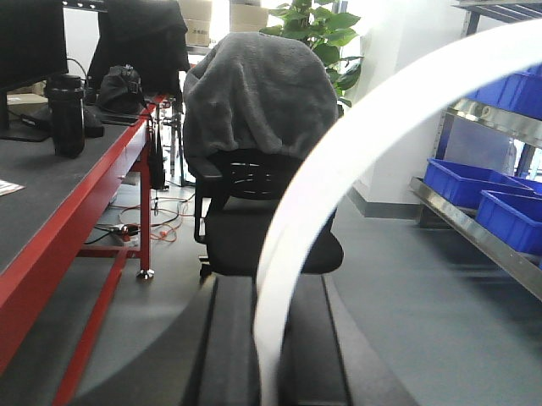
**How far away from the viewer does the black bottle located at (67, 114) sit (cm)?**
about 106.2 cm

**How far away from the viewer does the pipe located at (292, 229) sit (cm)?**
about 8.5 cm

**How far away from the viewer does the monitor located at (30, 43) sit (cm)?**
about 120.6 cm

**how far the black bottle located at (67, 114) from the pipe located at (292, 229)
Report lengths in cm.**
about 110.9 cm

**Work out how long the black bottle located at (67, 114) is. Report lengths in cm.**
about 21.3 cm

